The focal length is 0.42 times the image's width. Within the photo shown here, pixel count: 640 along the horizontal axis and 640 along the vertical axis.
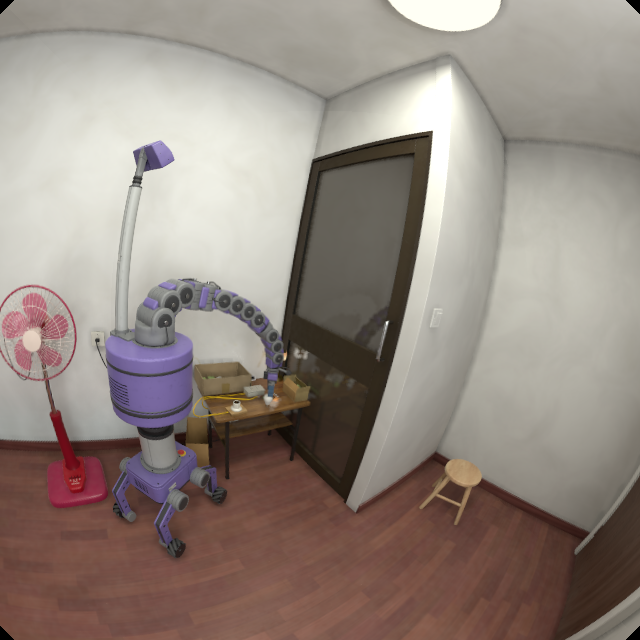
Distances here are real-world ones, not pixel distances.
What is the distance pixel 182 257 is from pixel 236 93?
1.08 metres

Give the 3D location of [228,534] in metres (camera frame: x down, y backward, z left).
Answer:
(1.080, -0.981, 0.461)

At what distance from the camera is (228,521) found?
3.488 ft

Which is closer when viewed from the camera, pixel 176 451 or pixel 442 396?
pixel 176 451

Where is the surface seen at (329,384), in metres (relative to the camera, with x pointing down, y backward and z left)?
(0.376, -1.524, -0.055)

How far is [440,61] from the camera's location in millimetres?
807

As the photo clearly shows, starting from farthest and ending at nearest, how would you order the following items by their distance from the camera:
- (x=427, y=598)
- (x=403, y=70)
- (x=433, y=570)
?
(x=403, y=70) > (x=433, y=570) > (x=427, y=598)

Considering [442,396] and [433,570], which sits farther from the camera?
[442,396]

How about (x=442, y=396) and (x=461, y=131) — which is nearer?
(x=461, y=131)

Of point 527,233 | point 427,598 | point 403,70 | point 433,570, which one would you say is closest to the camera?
point 427,598

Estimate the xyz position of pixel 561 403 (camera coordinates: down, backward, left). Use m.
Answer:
(0.531, -1.142, -1.536)

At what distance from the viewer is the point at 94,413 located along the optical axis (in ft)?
3.77

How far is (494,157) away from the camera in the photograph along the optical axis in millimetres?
1247

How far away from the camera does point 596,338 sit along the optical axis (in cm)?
98.4

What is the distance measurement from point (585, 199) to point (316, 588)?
2622 mm

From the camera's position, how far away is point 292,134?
4.847 ft

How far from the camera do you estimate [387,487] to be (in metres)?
1.43

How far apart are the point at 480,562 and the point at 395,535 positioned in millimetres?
562

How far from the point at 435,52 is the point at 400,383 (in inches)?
67.48

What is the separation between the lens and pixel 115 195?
3.221ft

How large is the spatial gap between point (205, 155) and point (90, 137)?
69.4 cm

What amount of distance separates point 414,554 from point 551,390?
1.29m

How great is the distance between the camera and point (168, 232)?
123.1cm
